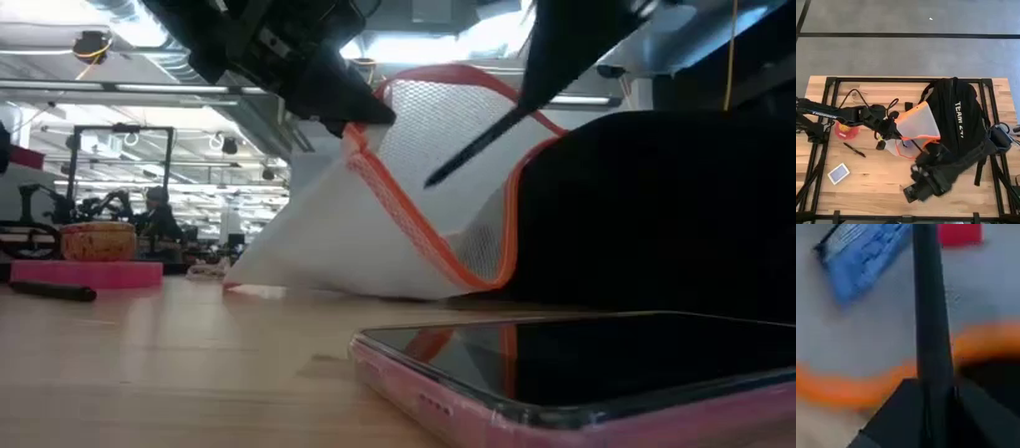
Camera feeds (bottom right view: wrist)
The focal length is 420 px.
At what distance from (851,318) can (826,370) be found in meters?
0.04

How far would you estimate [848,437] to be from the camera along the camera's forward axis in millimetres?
232

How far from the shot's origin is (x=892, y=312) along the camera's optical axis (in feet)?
0.85

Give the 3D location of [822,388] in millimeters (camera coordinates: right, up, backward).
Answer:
(-47, -29, -226)

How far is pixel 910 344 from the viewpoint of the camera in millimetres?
257

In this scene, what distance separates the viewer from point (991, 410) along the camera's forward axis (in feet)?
0.28

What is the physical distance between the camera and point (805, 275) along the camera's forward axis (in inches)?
9.95

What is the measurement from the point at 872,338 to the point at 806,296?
1.86 inches

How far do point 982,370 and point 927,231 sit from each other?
116 mm

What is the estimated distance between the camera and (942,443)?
0.298 feet

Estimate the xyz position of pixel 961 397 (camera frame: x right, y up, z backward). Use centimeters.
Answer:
(1.2, -1.4, -9.2)

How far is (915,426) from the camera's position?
0.251 feet

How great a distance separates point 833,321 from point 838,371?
3.1 cm

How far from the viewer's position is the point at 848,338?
0.816 feet

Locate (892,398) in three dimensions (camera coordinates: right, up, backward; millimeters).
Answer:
(-3, -14, -90)

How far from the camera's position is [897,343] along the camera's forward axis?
0.839 feet
